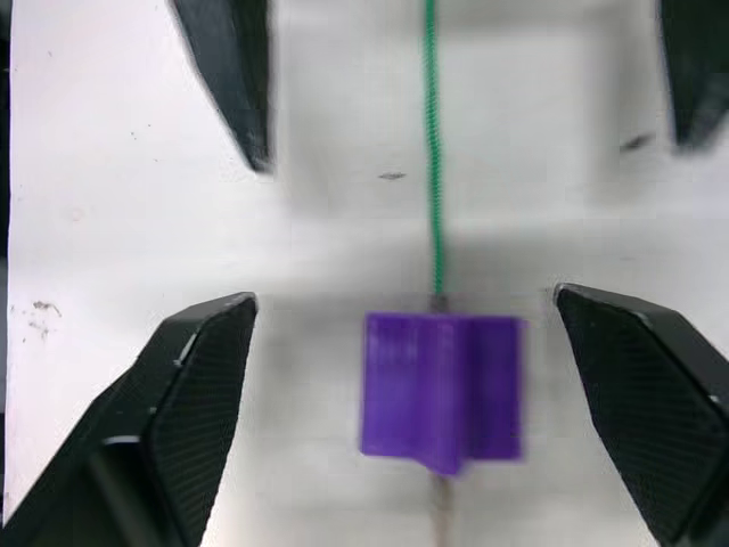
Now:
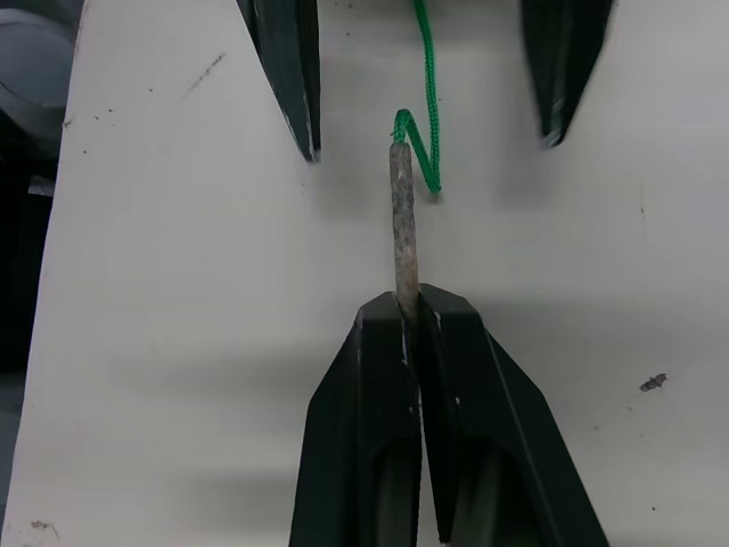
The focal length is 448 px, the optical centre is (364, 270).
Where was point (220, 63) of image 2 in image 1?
out of view
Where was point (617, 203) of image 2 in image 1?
out of view
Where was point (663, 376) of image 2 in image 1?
[644, 140]
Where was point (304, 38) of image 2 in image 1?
on the gripper
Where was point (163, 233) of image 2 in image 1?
[133, 31]
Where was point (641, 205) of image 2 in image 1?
out of view
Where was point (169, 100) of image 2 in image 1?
out of view
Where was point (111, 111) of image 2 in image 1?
out of view
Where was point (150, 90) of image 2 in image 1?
out of view
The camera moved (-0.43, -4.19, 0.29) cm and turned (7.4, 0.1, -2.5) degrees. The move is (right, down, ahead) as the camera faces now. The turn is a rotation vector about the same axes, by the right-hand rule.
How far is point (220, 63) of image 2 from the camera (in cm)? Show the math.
Match in image 1: out of view, so can't triangulate
Estimated depth: about 13.8 cm
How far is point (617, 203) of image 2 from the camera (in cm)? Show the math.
Match in image 1: out of view, so can't triangulate
Estimated depth: about 12.1 cm
